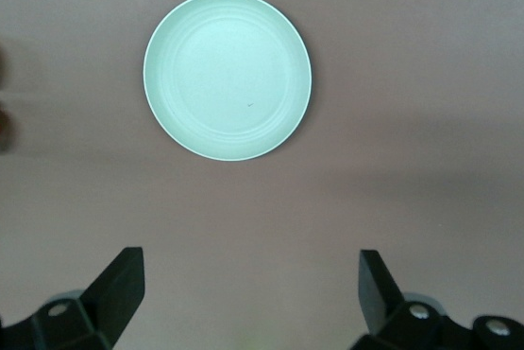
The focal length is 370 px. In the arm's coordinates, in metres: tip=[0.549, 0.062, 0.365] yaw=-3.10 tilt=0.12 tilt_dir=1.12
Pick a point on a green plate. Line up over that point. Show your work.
Green plate: pixel (228, 76)
Spot straight below the gripper: (282, 111)
Offset right in the image ~ -0.075 m
Offset up in the image ~ 0.050 m
Image right, in the arm's axes = (cos(yaw), sin(yaw)) = (cos(-3.10), sin(-3.10)) = (-0.999, -0.042)
Image up, in the arm's axes = (-sin(yaw), cos(yaw)) = (0.042, -0.999)
Move = offset right * image right + offset up * image up = -0.075 * (-0.999, -0.042) + 0.050 * (0.042, -0.999) = (0.077, -0.047) m
Goal = tip + move = (0.549, 0.062) + (0.077, -0.047) = (0.626, 0.015) m
Length of the move = sqrt(0.077**2 + (-0.047)**2) = 0.090 m
Lined up before moving (within 0.02 m)? 0.090 >= 0.02, so no
